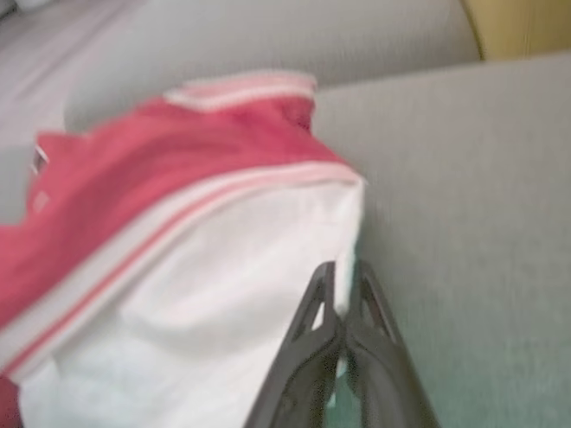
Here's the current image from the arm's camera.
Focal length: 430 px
Check which of the spot at column 114, row 370 and the spot at column 40, row 110 is farther from the camera.
a) the spot at column 40, row 110
b) the spot at column 114, row 370
a
For this image, determine the depth of the white sleeve near column 199, row 309.
a) 0.145 metres
b) 0.014 metres
c) 0.031 metres
d) 0.067 metres
a
distance from camera to the spot at column 351, row 215?
a) 0.316 metres
b) 1.398 metres
c) 0.151 metres
d) 0.665 metres
c
